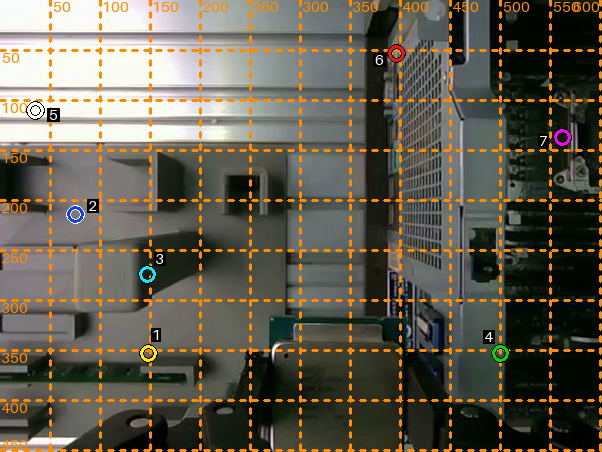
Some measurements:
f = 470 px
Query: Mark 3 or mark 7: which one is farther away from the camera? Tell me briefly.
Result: mark 7
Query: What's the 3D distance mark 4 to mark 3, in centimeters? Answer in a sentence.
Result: It comes to 14.7cm.
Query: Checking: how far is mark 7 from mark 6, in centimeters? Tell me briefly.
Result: ~13.2cm
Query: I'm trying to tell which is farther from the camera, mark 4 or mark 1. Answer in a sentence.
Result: It's mark 1.
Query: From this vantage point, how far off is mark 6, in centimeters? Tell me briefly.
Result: Around 28.9cm.
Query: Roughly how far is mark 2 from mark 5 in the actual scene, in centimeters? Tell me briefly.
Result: Approximately 8.2cm.
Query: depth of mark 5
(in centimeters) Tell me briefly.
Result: Roughly 34.1cm.
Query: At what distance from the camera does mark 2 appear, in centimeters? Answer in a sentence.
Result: That's 33.7cm.
